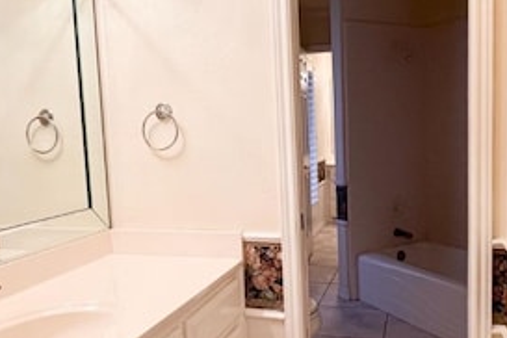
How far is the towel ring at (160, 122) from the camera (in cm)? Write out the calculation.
Opposite edges: (161, 102), (161, 155)
True span ≈ 19.7 cm
Span in the image = 155 − 102 = 53 px
Focal length ≈ 490 px
Distance = focal length × true span / span in the image = 490 × 19.7 / 53 = 182.1 cm
